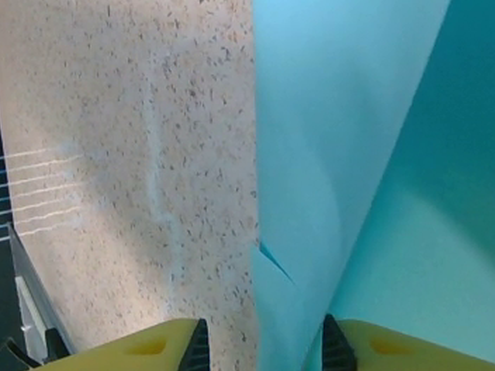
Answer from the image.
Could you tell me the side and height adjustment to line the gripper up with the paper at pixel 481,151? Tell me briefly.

Slide 0.040 meters to the right and 0.026 meters up.

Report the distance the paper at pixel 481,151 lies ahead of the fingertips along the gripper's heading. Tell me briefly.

It's 0.022 meters.

